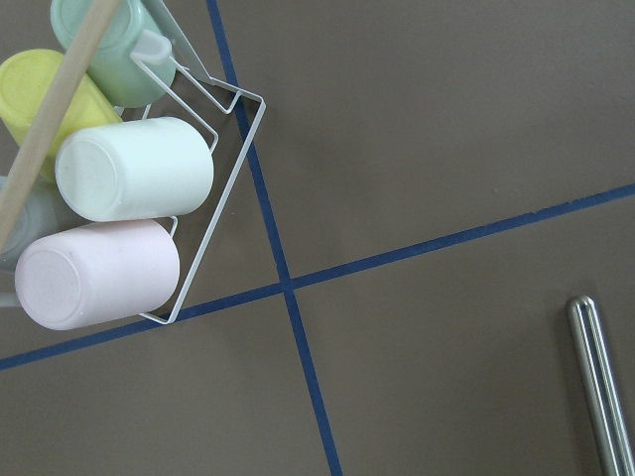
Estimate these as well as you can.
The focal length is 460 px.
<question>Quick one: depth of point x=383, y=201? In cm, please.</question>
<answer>42.7 centimetres, roughly.</answer>
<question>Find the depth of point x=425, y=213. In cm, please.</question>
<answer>Its depth is about 42.3 centimetres.</answer>
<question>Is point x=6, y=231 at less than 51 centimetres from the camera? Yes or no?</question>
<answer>yes</answer>
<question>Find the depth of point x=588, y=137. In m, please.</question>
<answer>The camera is 0.421 metres from point x=588, y=137.</answer>
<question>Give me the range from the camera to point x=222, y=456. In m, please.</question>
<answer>About 0.412 metres from the camera.</answer>
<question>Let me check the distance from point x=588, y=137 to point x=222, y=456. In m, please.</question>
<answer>I get 0.440 metres.</answer>
